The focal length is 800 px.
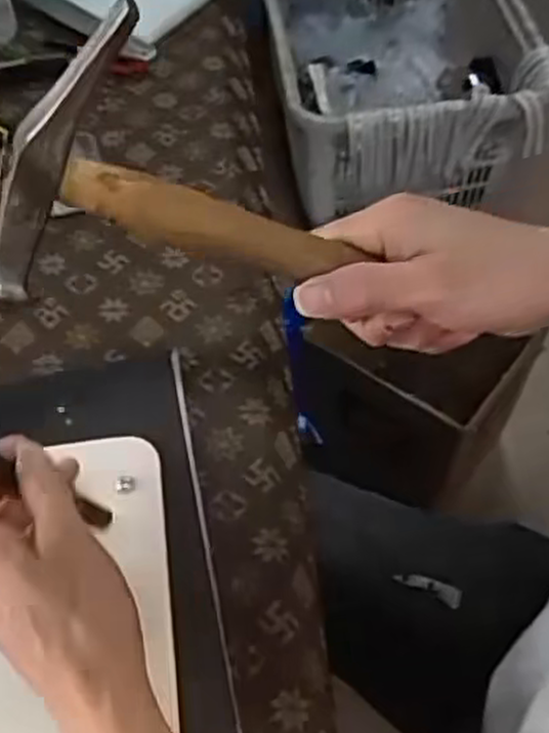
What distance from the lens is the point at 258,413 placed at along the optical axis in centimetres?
52.4

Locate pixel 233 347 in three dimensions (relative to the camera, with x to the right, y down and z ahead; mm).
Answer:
(-30, -13, 559)

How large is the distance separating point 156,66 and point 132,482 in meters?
0.421

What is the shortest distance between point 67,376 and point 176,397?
0.079m

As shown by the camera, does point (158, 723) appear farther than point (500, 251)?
No

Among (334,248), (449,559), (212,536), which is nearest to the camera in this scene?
(334,248)

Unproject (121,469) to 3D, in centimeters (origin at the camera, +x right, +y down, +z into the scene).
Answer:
(-9.6, 6.5, 49.1)

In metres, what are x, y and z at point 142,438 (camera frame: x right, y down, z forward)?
(-0.085, 0.047, 0.506)

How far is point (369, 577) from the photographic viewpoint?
1.919ft

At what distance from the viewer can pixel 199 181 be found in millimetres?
658

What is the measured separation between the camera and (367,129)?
1.324 meters

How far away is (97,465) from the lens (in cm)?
49.0

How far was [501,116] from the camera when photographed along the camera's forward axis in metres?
1.335

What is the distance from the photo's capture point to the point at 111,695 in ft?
1.075

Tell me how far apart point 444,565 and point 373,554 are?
55 mm

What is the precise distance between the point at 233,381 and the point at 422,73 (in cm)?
134.1

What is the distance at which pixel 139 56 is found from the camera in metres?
0.736

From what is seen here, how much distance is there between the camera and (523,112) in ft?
4.403

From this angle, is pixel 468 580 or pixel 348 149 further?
pixel 348 149

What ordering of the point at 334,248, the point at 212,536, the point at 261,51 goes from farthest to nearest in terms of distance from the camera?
1. the point at 261,51
2. the point at 212,536
3. the point at 334,248

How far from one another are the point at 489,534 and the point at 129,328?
32.9 centimetres

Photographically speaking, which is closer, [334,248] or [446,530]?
[334,248]

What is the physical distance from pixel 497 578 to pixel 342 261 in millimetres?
335
